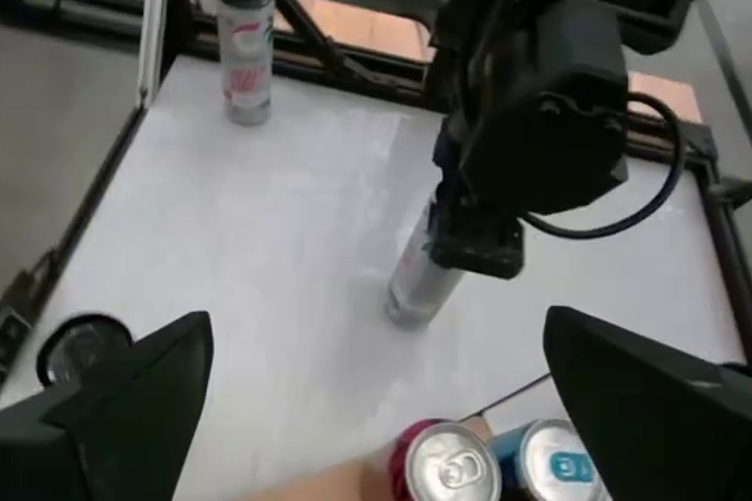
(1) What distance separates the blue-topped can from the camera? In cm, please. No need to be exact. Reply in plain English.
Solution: The blue-topped can lies at roughly 26 cm from the camera.
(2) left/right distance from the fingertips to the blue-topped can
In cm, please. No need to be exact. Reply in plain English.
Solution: Taken left-right from the claw, the blue-topped can is located 11 cm right.
